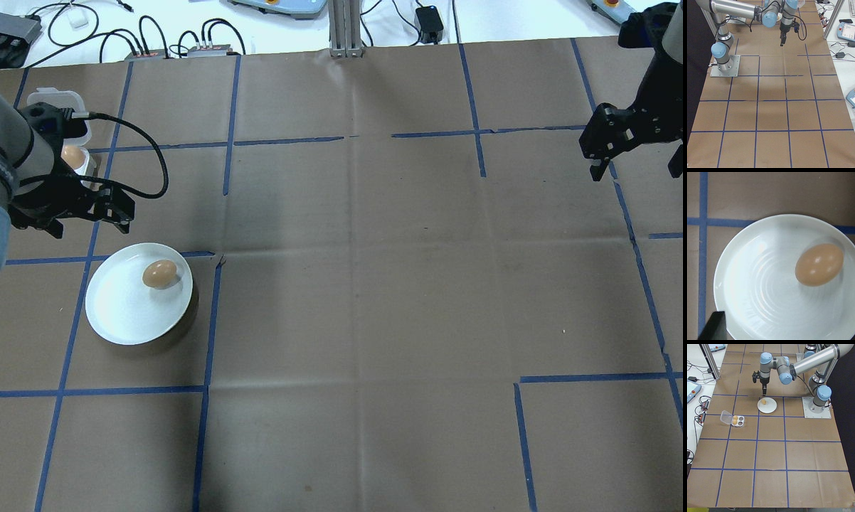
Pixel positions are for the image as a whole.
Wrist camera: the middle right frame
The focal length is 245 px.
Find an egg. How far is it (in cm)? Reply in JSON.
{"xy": [819, 264], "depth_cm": 28.1}
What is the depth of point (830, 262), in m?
0.28
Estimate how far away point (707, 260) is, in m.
0.31
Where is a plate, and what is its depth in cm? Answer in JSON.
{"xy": [747, 286], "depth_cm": 30.3}
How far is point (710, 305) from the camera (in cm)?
31.6
